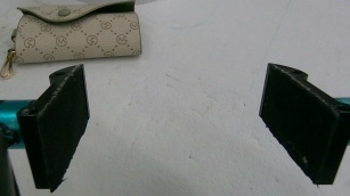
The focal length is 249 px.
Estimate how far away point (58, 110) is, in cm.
8.2
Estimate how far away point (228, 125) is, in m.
0.17
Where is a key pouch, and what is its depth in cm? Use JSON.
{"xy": [81, 30], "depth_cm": 20.2}
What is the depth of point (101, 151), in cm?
15.7
